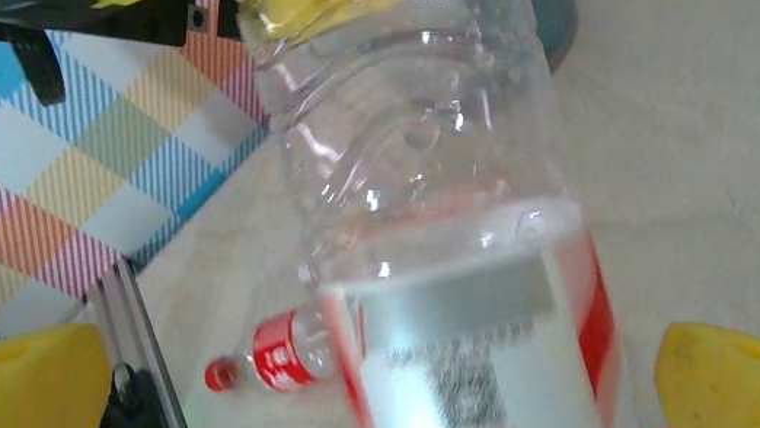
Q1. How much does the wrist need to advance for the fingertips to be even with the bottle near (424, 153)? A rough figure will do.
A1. 4 cm

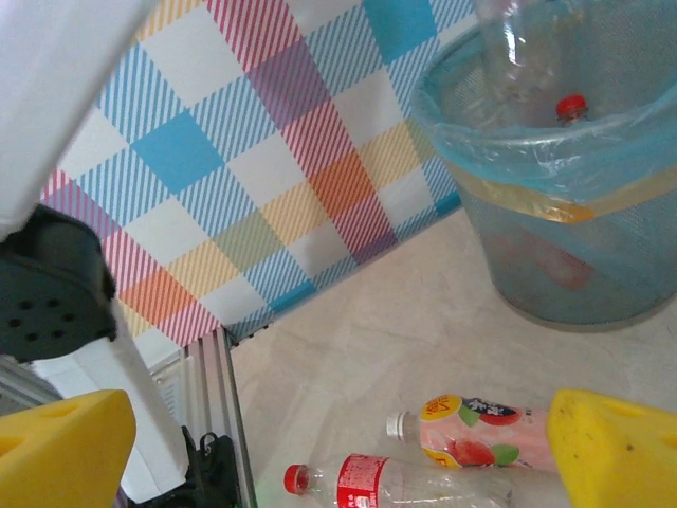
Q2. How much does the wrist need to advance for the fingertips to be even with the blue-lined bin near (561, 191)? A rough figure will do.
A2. 22 cm

